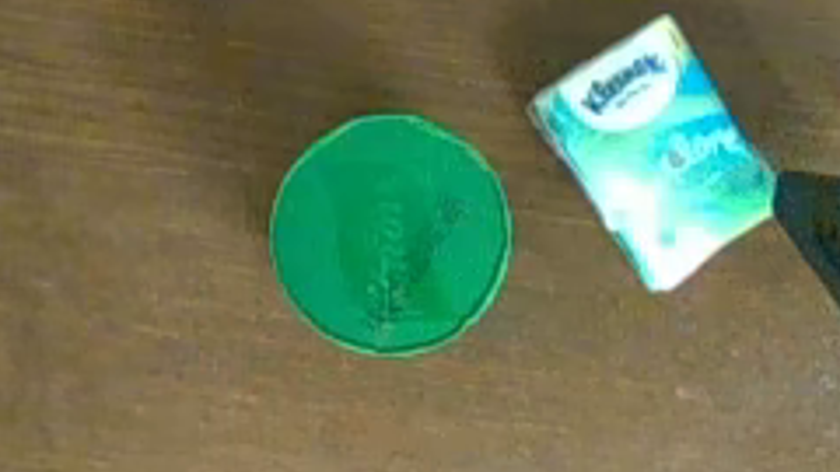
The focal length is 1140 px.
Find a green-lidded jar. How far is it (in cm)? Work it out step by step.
Location: (393, 222)
Endpoints: (271, 236), (509, 236)
Apparent size = 509 - 271 = 238 px
True size ≈ 6.5 cm
Distance from the camera = focal length × true size / apparent size = 1140 × 6.5 / 238 = 31.1 cm
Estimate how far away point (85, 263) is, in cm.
39.7
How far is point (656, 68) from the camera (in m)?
0.362
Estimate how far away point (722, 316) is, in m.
0.389
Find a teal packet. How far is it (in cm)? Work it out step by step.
Location: (635, 120)
Endpoints: (596, 59), (720, 245)
Apparent size = √((720 - 596)² + (245 - 59)²) = 224 px
True size ≈ 7.1 cm
Distance from the camera = focal length × true size / apparent size = 1140 × 7.1 / 224 = 36.1 cm
